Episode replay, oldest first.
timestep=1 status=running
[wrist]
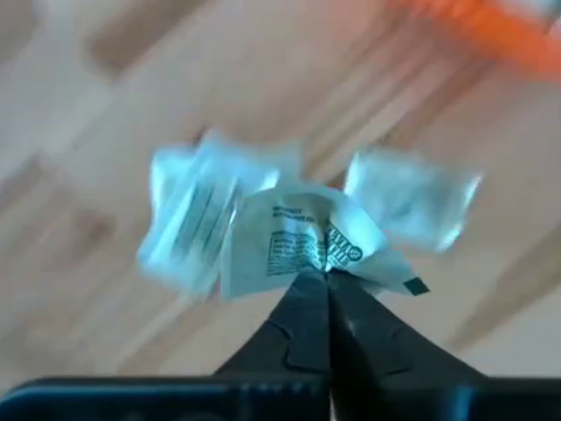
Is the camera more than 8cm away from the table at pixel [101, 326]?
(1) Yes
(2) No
1
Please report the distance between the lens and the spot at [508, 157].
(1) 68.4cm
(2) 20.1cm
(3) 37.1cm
2
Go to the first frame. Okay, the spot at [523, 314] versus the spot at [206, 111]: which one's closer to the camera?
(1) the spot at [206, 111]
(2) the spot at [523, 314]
1
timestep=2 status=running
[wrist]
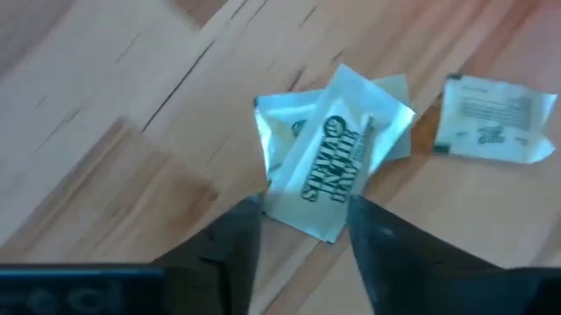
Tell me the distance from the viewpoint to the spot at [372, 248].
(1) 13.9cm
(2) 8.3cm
2
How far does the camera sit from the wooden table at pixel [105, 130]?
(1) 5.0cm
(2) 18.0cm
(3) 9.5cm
3
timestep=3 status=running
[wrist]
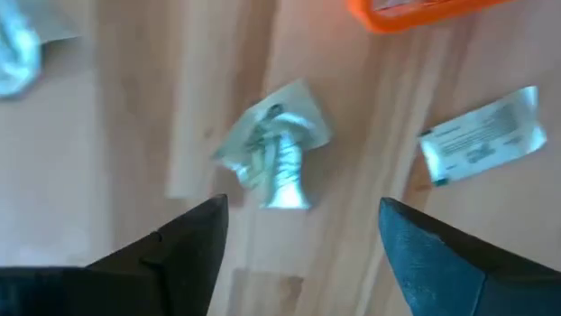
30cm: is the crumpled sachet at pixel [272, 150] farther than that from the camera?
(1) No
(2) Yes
1
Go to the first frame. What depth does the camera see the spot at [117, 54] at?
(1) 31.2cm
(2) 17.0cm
2
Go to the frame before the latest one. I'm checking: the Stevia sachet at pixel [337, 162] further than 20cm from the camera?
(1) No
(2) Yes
1
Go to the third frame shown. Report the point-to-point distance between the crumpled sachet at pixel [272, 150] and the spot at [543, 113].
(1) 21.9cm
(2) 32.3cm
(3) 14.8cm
3
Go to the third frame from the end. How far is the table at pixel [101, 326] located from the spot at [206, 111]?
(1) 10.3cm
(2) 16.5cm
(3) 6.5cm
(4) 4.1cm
1
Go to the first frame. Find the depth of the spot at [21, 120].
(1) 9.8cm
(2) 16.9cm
2
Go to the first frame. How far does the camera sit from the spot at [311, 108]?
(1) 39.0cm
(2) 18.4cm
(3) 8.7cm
2
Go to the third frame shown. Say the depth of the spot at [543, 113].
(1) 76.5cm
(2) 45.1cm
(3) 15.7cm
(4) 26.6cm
3
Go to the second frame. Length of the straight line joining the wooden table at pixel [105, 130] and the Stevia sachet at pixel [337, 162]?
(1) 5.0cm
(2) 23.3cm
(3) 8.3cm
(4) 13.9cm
3
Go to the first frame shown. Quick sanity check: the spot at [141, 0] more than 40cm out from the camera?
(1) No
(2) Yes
1
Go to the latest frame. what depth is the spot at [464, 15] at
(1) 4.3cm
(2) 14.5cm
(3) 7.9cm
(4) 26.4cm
2
